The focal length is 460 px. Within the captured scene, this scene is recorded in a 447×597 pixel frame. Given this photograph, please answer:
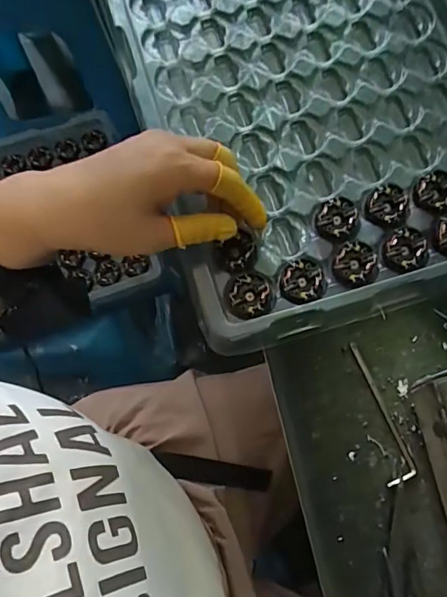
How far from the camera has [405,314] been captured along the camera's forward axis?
1.101 feet

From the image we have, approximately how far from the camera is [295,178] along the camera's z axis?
14.61 inches

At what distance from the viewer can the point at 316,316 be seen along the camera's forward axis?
323 mm

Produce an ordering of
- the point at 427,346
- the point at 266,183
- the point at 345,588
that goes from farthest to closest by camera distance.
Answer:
the point at 266,183 → the point at 427,346 → the point at 345,588

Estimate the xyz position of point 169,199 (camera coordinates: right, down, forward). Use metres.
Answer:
(-0.031, -0.057, 0.303)

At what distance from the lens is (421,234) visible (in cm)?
34.2

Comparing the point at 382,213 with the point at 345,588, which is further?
the point at 382,213

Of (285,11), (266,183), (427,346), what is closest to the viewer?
(427,346)

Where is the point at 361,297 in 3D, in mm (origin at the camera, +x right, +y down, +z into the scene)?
(96, 1, 317)

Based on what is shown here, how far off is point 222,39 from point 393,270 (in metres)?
0.24

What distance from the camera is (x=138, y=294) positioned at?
25.11 inches

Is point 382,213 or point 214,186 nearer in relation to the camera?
point 214,186

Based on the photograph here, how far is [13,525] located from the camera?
0.646 feet

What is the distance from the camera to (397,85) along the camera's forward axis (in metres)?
0.40

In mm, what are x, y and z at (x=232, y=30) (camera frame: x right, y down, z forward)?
(10, -211, 422)

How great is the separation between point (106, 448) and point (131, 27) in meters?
0.34

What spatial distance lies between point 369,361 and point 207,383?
267 mm

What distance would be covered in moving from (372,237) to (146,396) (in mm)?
296

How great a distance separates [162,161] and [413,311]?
0.20 metres

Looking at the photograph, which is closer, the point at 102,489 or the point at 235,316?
the point at 102,489

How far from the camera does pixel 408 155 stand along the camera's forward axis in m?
0.37

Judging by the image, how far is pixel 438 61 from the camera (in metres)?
0.40

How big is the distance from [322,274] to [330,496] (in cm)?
15.5
